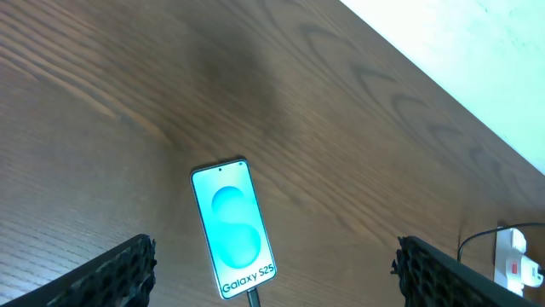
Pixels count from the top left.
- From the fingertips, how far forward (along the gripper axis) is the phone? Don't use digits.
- eighteen centimetres
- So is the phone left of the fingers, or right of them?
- left
